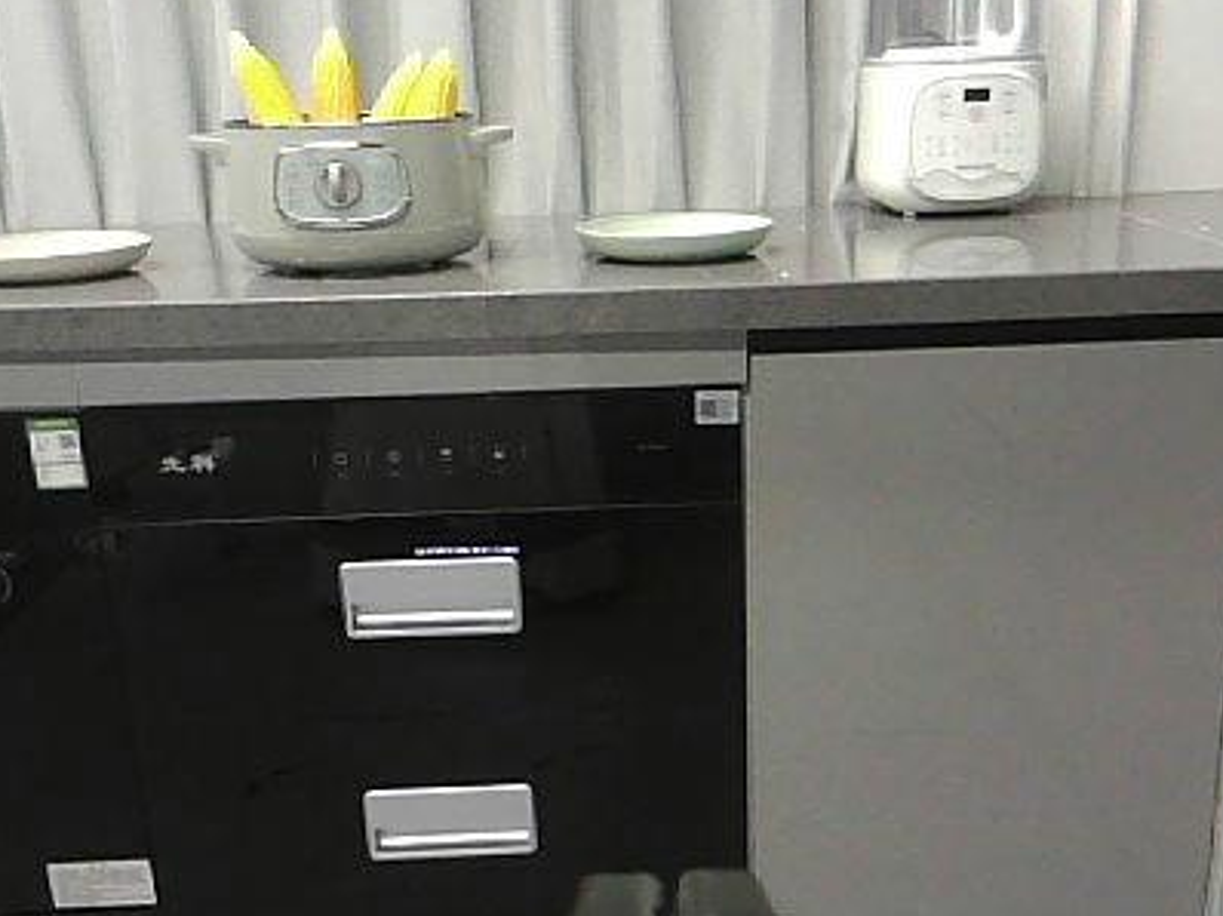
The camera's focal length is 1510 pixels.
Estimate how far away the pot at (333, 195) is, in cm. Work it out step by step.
Real size ~ 23.4 cm
Opposite edges: (228, 200), (483, 189)
Size in the image = sqrt((483 - 228)**2 + (200 - 189)**2) = 255 px
Depth = focal length * real size / size in the image = 1510 * 23.4 / 255 = 138.6 cm
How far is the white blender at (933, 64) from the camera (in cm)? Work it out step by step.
Real size ~ 19.5 cm
Opposite edges: (865, 64), (1043, 64)
Size in the image = 1043 - 865 = 178 px
Depth = focal length * real size / size in the image = 1510 * 19.5 / 178 = 165.4 cm
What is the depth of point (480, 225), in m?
1.48
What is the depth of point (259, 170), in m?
1.36
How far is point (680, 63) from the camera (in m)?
1.84
